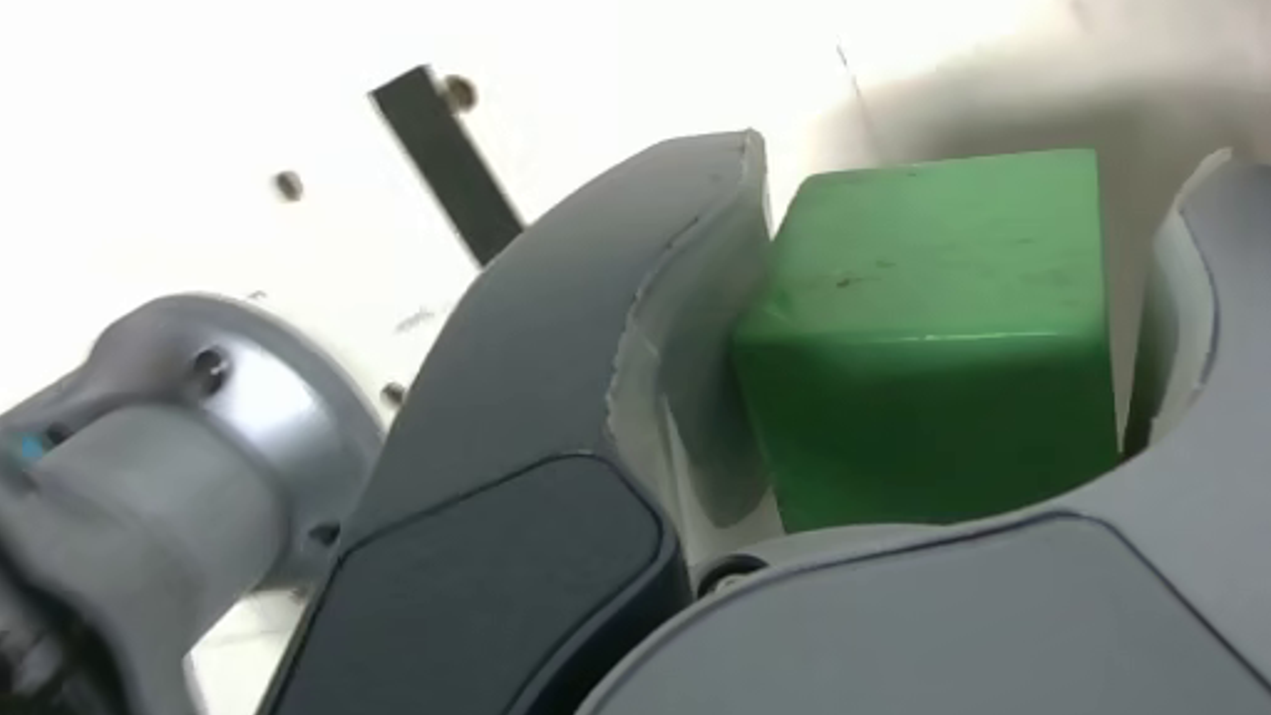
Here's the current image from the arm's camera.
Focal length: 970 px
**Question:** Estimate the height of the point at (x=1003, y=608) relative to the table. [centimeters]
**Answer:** 14.7 centimeters

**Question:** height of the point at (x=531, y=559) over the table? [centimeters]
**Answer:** 14.6 centimeters

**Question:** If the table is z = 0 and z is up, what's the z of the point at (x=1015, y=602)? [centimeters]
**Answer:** 14.6 centimeters

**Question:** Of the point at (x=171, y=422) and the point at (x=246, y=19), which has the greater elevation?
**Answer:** the point at (x=171, y=422)

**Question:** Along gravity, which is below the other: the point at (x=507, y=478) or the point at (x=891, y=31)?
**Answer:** the point at (x=891, y=31)

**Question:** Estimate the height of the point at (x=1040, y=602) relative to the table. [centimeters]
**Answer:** 14.6 centimeters

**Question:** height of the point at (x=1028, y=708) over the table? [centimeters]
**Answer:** 15.3 centimeters

